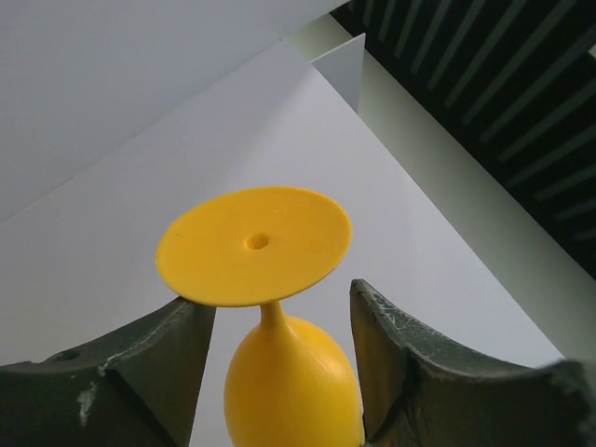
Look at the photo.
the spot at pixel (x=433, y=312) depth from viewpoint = 0.7 meters.
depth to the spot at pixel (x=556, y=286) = 2.1 meters.
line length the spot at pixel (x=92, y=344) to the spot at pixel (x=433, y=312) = 0.7 meters.
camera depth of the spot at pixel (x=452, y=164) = 2.2 meters.
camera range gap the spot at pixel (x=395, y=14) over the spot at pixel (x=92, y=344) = 1.9 meters.
